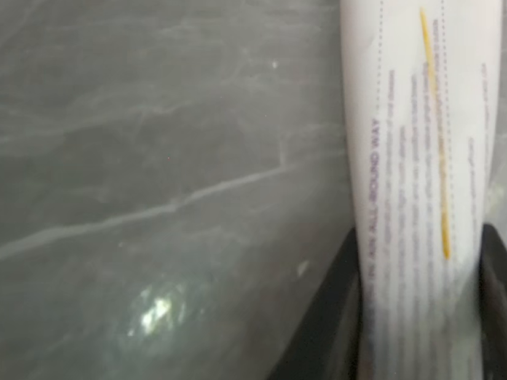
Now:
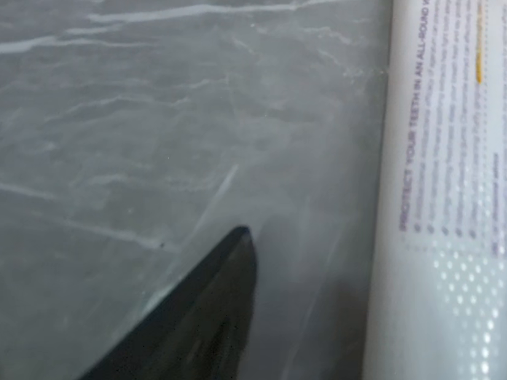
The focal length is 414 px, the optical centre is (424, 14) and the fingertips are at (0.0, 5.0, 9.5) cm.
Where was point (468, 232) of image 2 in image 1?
out of view
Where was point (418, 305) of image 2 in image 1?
out of view
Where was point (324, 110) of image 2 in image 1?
[223, 343]
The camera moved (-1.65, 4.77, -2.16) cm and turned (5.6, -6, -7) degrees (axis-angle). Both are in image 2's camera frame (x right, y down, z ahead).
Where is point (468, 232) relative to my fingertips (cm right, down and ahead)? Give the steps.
Match in image 1: out of view, so can't triangulate
Estimated depth ≈ 9.4 cm
Right of the camera ≈ 1.0 cm
Down from the camera ≈ 4.7 cm
From the fingertips = (right, down, depth) − fingertips = (1.0, 4.7, 9.4) − (0.0, 5.0, 9.5) = (1.0, -0.3, -0.1) cm
Between the fingers? yes
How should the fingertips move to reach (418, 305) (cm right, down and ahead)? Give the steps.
Match in image 1: out of view, so can't triangulate
Estimated depth ≈ 8.9 cm
Right of the camera ≈ -0.1 cm
Down from the camera ≈ 5.9 cm
From the fingertips = (right, down, depth) − fingertips = (-0.1, 5.9, 8.9) − (0.0, 5.0, 9.5) = (-0.1, 0.9, -0.6) cm
Between the fingers? yes
